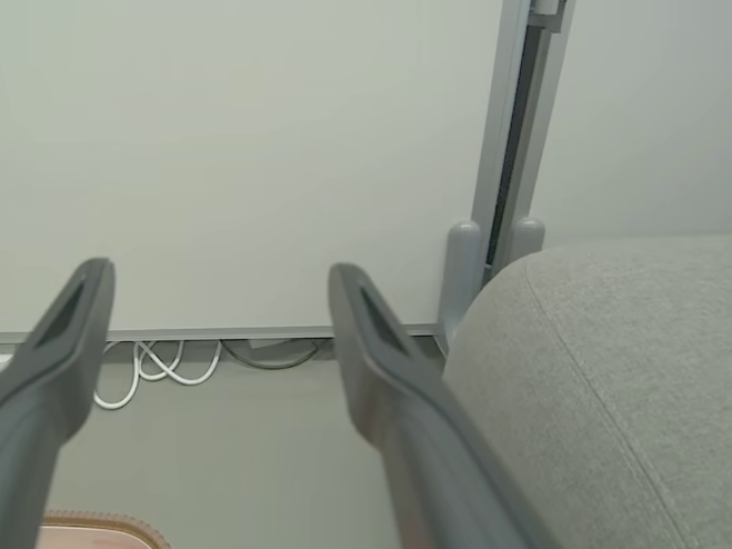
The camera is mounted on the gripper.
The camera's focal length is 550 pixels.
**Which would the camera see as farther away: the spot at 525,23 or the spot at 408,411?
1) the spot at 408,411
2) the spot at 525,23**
2

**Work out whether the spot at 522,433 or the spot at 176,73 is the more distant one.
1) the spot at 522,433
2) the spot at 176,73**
2

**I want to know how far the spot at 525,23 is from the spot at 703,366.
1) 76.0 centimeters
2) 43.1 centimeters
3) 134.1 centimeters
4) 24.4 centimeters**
2

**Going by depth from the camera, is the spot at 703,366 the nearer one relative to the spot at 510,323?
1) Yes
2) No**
1

